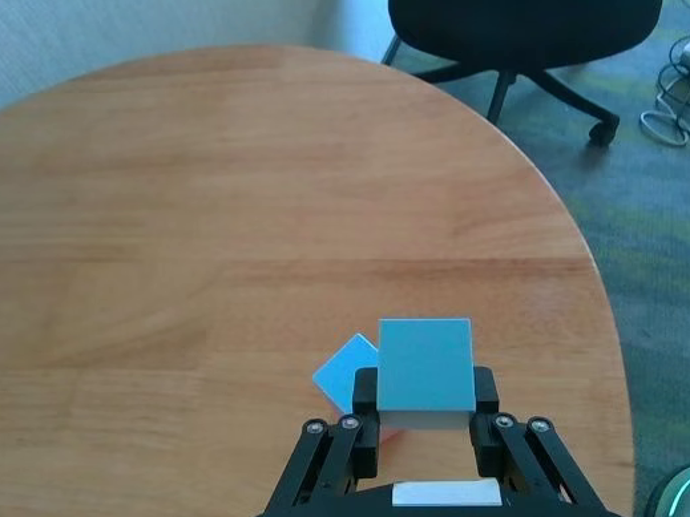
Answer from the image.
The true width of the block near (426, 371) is 3 cm.
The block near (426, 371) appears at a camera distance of 16 cm.
